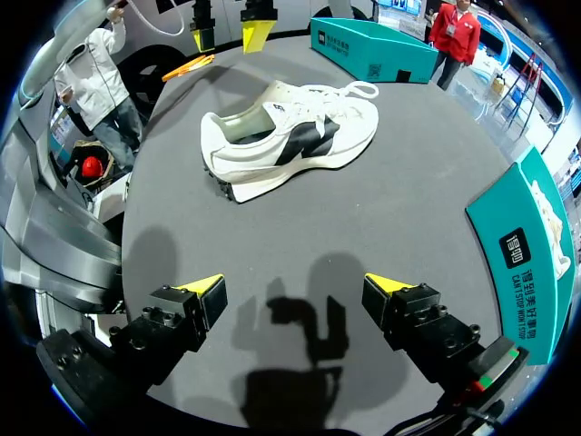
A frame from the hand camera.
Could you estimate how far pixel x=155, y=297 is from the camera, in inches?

2.4 in.

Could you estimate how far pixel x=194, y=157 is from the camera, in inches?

12.8 in.

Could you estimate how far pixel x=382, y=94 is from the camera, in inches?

15.0 in.

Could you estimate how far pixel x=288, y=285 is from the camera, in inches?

8.7 in.

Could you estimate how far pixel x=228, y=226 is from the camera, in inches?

10.2 in.

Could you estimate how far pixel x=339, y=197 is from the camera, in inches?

10.5 in.

